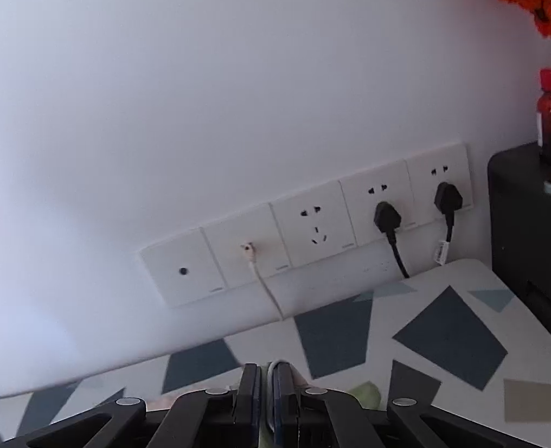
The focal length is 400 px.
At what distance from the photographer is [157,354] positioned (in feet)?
1.840

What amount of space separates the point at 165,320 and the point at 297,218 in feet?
0.757

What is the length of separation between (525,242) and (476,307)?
0.103 meters

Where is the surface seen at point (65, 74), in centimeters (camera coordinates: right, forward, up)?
(-24.3, 41.1, 18.5)

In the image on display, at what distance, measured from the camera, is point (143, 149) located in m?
0.460

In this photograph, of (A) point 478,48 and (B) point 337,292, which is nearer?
(A) point 478,48

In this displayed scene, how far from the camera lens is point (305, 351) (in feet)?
1.590

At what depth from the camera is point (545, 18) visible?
13.49 inches

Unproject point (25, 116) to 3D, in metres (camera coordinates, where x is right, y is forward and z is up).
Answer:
(-0.303, 0.420, 0.142)

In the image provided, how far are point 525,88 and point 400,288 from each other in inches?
13.66

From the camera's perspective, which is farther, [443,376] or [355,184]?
[355,184]

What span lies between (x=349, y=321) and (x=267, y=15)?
0.388m

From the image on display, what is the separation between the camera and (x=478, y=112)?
48.7cm

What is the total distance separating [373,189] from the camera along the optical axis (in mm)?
513

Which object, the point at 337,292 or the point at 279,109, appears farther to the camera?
the point at 337,292

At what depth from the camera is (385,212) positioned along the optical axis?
51.1cm

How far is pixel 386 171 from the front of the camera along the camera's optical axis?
506 millimetres

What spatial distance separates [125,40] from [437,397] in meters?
0.511

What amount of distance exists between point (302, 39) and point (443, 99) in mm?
195

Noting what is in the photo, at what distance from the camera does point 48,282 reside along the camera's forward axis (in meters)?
0.498

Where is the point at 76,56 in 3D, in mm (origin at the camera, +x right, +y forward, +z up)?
(-227, 405, 202)
